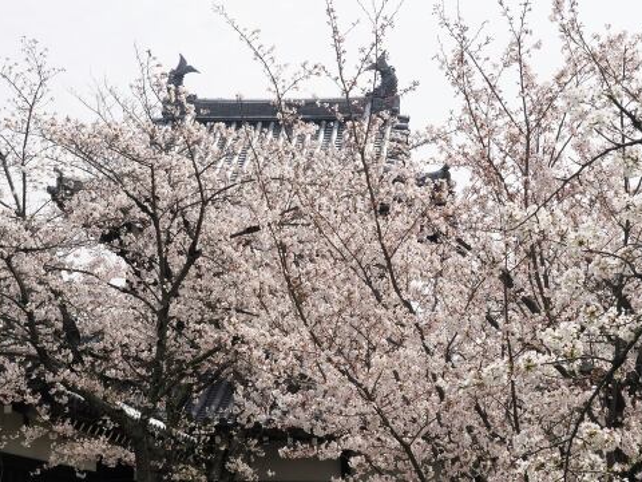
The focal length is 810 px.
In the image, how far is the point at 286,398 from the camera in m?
7.00

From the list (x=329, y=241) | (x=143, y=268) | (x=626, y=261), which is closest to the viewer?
(x=626, y=261)

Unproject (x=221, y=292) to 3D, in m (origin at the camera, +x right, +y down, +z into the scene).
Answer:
(-1.15, 0.59, 9.28)

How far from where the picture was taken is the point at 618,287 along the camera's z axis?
5.41 metres

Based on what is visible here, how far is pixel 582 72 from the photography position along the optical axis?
26.3 ft

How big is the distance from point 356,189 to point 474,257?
1449 mm

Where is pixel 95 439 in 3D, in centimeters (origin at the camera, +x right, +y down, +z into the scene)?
(-285, 251, 1017)

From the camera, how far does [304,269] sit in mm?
7351

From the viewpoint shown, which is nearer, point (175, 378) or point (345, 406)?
point (345, 406)

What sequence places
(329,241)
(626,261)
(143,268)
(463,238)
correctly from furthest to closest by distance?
1. (143,268)
2. (463,238)
3. (329,241)
4. (626,261)

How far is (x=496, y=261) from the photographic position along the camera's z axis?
6.41m

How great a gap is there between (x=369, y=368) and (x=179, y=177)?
147 inches

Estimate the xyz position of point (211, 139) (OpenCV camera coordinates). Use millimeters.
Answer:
(-1364, -1263, 10075)

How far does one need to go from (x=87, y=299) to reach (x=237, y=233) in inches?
87.8

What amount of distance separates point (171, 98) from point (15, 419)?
191 inches

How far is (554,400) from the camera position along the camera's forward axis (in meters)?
6.37

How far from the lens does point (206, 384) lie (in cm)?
929

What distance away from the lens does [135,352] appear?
10.2 meters

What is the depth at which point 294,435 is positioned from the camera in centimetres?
1025

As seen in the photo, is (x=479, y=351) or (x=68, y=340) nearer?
(x=479, y=351)

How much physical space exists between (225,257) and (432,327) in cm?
318

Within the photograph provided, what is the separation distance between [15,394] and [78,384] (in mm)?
1452

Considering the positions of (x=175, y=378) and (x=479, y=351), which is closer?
(x=479, y=351)
